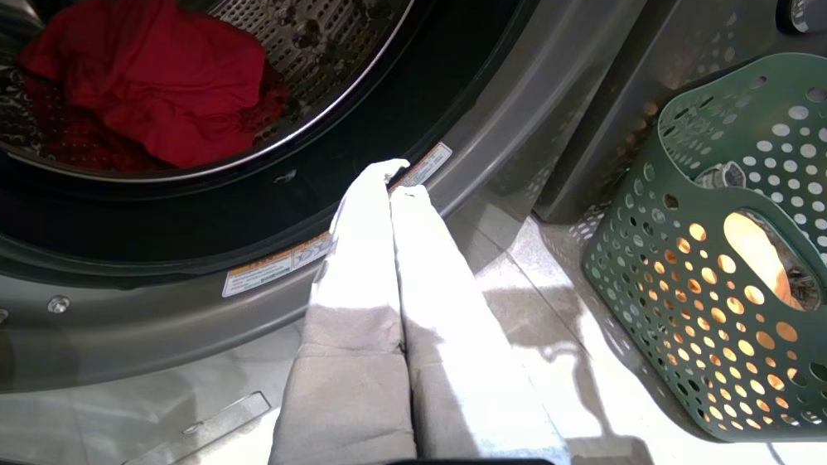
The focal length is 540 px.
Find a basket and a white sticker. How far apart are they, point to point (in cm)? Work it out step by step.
Basket: pixel (759, 361), depth ≈ 54.9 cm
White sticker: pixel (266, 270), depth ≈ 49.2 cm
Gap in the image plane ≈ 51.0 cm
Depth gap = 54.9 - 49.2 = 5.7 cm
Total distance = √(gap in the image plane² + depth gap²) = √(51.0² + 5.7²) = 51.3 cm
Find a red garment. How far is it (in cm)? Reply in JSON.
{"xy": [152, 65], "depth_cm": 59.9}
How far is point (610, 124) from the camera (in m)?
0.642
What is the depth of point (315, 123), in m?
0.528
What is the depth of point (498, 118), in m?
0.507
